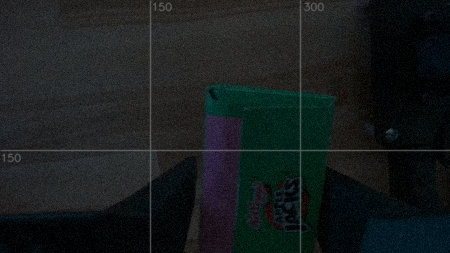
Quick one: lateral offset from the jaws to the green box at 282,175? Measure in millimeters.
Right by 6mm.
